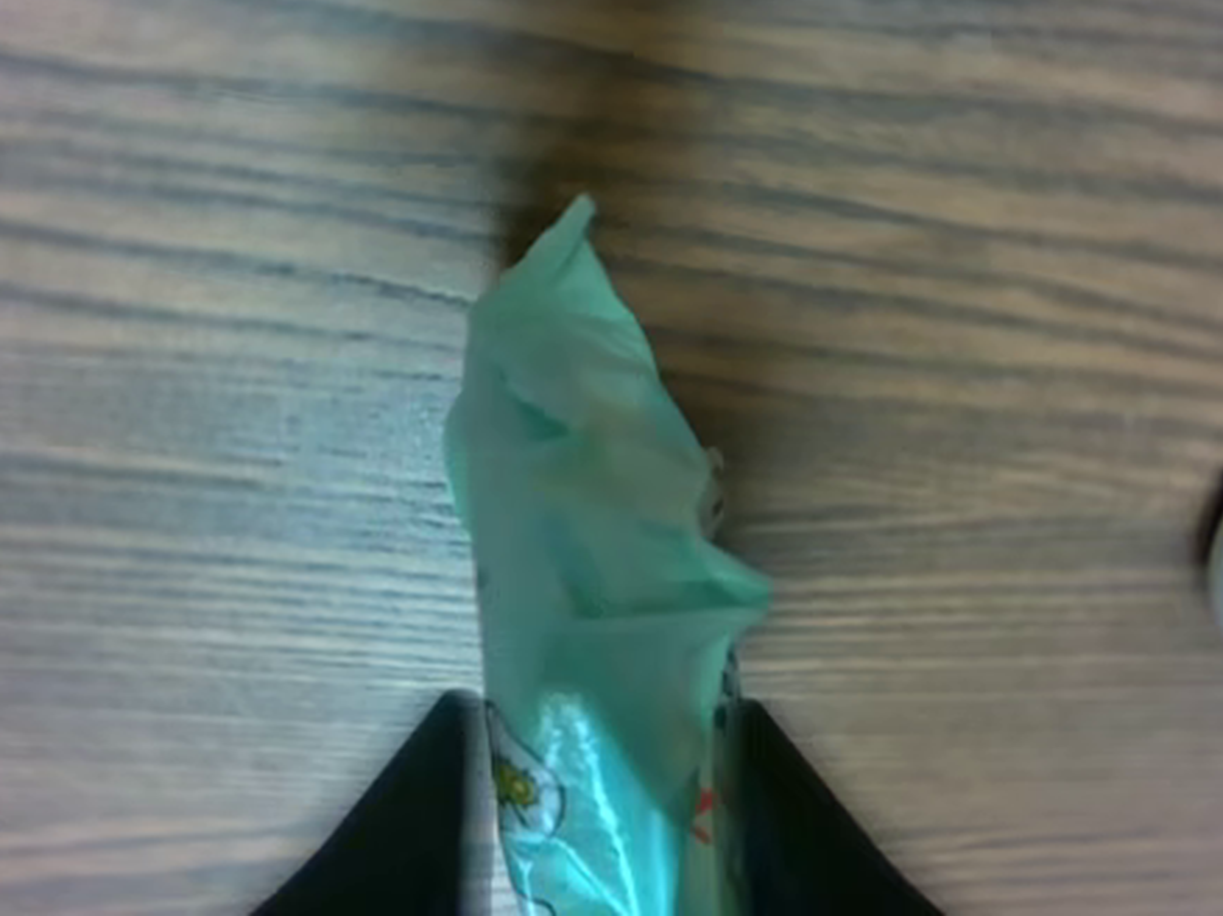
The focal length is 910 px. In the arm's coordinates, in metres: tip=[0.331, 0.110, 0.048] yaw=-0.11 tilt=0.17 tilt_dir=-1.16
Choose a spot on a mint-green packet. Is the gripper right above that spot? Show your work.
Mint-green packet: at (618, 607)
Where the gripper would land: (597, 441)
Offset right in the image ≈ -0.001 m
Offset up in the image ≈ 0.025 m (as if seen from straight overhead; perspective puts the point's pixel below the landing spot)
Image right, in the arm's axes = (cos(yaw), sin(yaw)) = (cos(-0.11), sin(-0.11)) = (0.994, -0.110)
Image up, in the arm's axes = (-sin(yaw), cos(yaw)) = (0.110, 0.994)
Move = offset right * image right + offset up * image up = -0.001 * (0.994, -0.110) + 0.025 * (0.110, 0.994) = (0.002, 0.025) m
New position = tip + move = (0.331, 0.110) + (0.002, 0.025) = (0.333, 0.135) m
Length of the move = sqrt(0.002^2 + 0.025^2) = 0.025 m
Lined up (within 0.02 m)? 0.025 >= 0.02, so no
